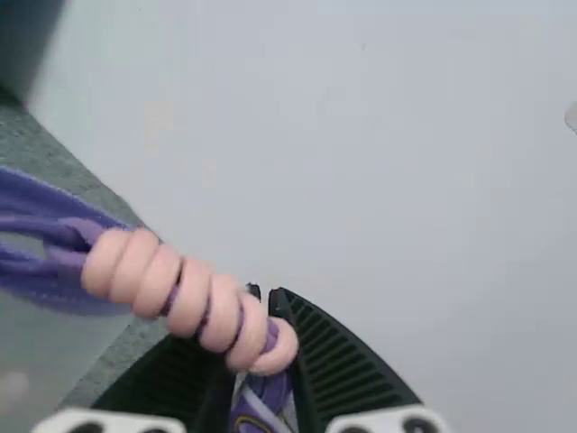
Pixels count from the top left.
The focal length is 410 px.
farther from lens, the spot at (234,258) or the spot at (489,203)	the spot at (234,258)
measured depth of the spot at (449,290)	367 mm
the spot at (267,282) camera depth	428 mm
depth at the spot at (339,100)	366 mm
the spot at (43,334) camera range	305 mm
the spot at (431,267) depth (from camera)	368 mm
